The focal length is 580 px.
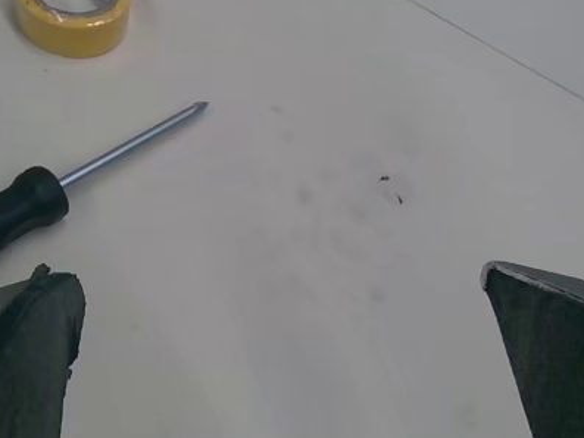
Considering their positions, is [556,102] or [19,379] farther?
[556,102]

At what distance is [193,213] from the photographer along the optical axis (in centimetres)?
22.0

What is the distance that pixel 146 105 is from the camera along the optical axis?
23.1 cm

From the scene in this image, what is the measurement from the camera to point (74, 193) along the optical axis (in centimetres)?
20.4

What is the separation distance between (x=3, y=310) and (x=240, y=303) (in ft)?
0.472

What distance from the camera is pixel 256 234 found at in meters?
0.227

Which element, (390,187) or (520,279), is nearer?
(520,279)

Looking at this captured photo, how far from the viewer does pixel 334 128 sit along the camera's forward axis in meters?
0.263

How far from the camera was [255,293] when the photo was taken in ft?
0.710

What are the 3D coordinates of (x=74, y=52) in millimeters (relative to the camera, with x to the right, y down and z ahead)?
(-87, -67, 225)

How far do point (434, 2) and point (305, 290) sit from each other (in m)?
0.195

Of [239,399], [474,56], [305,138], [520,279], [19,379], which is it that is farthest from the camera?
[474,56]

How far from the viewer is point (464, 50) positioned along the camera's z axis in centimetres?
32.0

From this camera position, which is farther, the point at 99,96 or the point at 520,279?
the point at 99,96

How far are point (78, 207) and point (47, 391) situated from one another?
0.135 metres

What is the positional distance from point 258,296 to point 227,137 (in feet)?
0.225

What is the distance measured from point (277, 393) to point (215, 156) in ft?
0.315

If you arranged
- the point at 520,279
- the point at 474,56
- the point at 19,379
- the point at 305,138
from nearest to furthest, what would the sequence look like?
the point at 19,379
the point at 520,279
the point at 305,138
the point at 474,56

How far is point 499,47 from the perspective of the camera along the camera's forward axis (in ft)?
1.092

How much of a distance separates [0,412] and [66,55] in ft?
0.636

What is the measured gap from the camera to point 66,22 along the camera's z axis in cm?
21.8

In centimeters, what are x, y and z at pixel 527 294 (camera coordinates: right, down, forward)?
(3.6, 1.1, 9.0)

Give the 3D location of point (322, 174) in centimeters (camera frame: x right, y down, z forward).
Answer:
(1.3, -1.9, 25.0)
